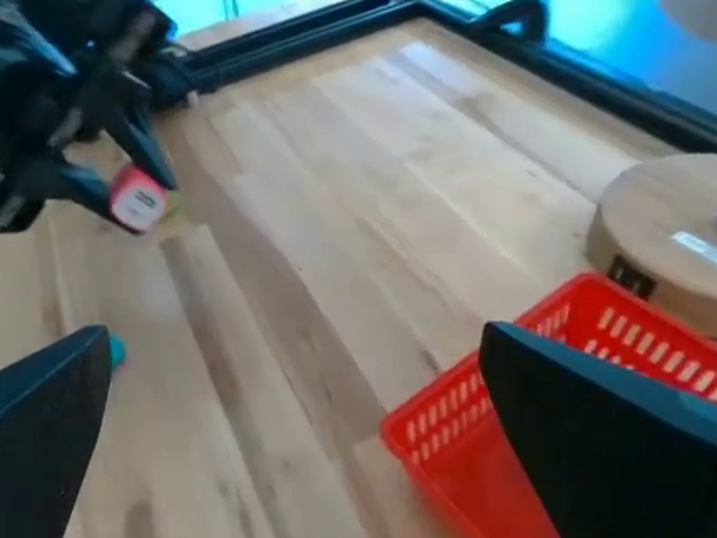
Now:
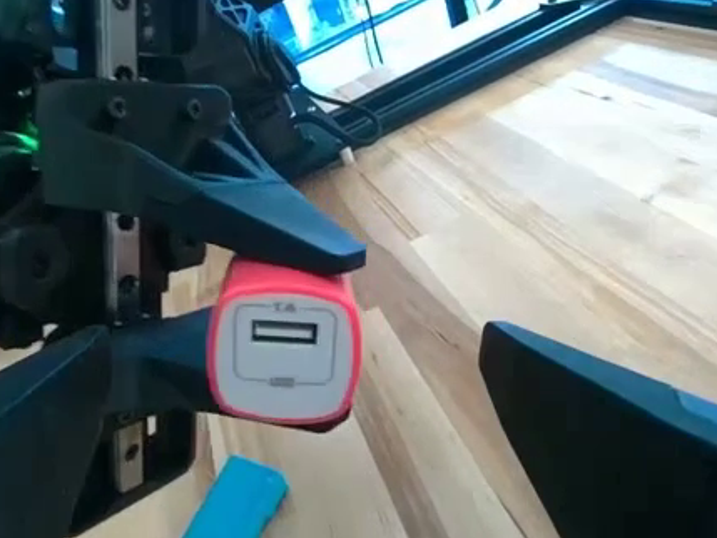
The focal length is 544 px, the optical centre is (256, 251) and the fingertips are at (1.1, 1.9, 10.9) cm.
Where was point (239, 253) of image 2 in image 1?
[134, 162]
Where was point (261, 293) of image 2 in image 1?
[141, 184]
